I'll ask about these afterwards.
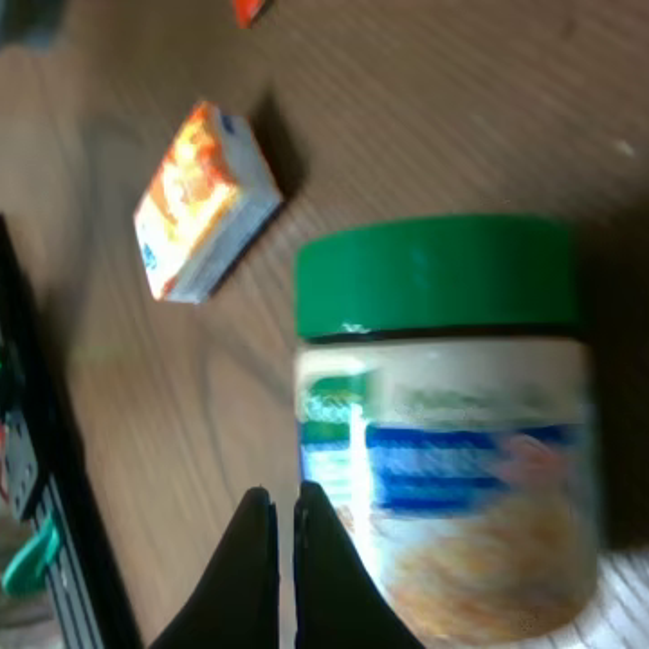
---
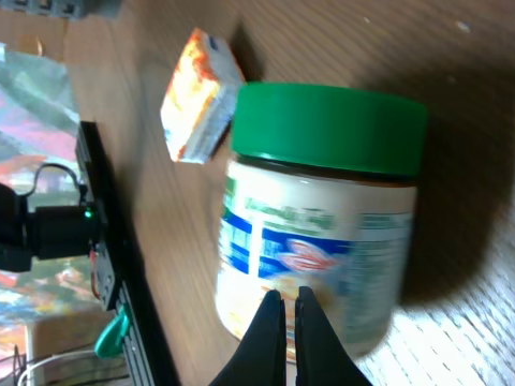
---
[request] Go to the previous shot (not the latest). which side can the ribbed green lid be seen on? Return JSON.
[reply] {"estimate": "right"}
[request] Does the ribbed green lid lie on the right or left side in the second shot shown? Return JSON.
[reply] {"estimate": "right"}
